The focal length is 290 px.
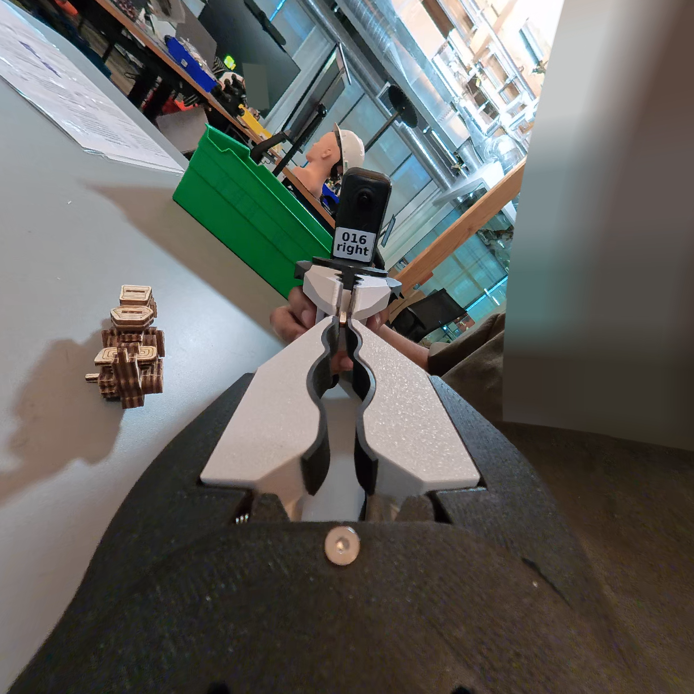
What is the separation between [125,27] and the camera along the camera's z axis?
1.66 m

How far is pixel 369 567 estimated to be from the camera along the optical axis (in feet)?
0.16

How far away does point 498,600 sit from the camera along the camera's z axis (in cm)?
4.4

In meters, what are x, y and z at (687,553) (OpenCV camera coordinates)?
(0.173, 0.105, 0.148)

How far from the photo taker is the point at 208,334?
0.26 meters

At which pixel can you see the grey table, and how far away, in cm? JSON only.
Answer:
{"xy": [75, 232], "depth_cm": 21.6}

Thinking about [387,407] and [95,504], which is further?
[95,504]

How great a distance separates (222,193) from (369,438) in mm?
417

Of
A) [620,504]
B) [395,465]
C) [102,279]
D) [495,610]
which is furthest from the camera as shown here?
[102,279]

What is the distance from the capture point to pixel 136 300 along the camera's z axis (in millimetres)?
166

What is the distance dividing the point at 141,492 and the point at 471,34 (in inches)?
215.11

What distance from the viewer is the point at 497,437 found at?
0.245ft

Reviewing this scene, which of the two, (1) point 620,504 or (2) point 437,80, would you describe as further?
(2) point 437,80

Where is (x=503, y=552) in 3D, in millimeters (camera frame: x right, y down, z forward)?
(27, 35, 49)

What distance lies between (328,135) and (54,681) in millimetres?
1879

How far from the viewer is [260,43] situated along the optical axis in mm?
4697

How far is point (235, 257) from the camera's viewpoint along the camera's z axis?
0.42 meters

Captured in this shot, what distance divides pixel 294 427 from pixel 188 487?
0.03 metres
